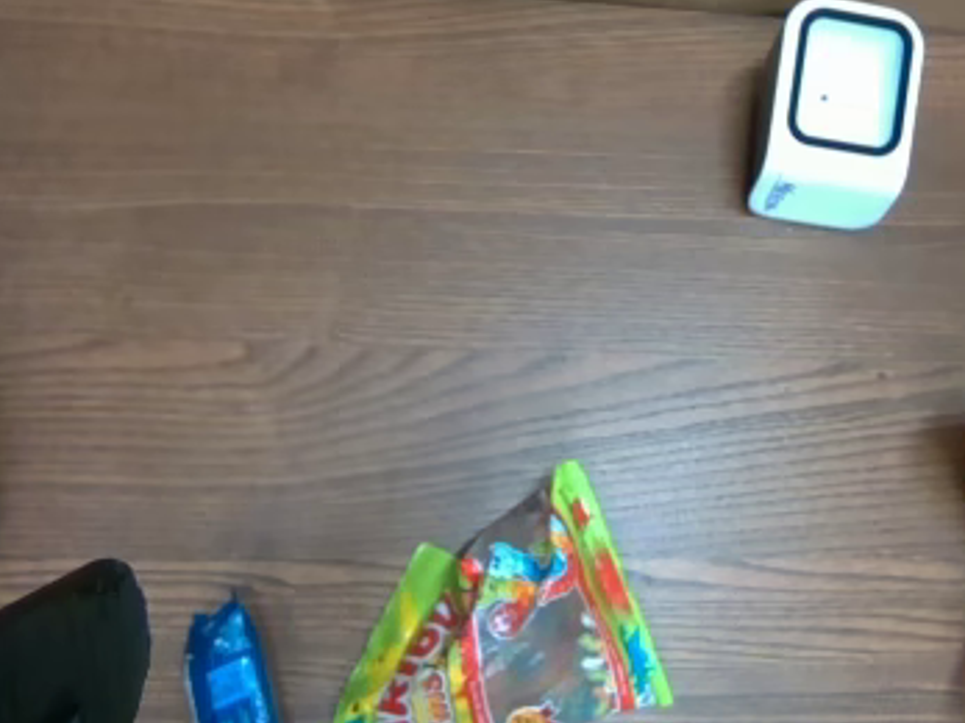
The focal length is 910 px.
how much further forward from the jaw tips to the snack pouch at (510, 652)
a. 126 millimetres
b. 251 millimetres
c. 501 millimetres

b.

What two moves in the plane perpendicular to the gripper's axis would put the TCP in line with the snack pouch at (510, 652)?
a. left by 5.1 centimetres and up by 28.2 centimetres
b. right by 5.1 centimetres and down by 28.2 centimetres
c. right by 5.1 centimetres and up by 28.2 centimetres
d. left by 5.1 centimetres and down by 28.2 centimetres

d.

